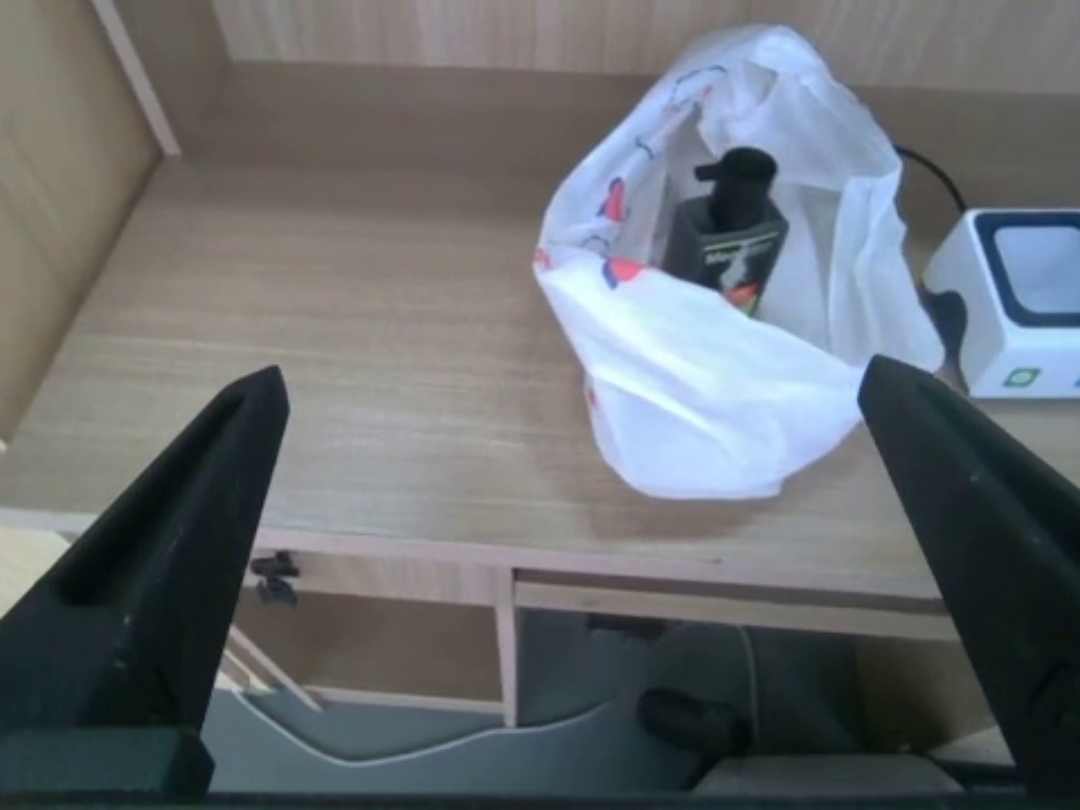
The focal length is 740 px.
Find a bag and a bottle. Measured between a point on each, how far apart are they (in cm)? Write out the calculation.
Bag: at (718, 385), depth ~ 37.4 cm
Bottle: at (730, 223), depth ~ 41.6 cm
Difference in the image plane ~ 9.5 cm
Depth difference = 41.6 - 37.4 = 4.2 cm
Straight-line distance = sqrt(difference in the image plane**2 + depth difference**2) = sqrt(9.5**2 + 4.2**2) = 10.4 cm
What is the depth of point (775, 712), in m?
1.027
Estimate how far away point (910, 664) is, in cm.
93.8
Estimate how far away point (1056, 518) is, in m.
0.092
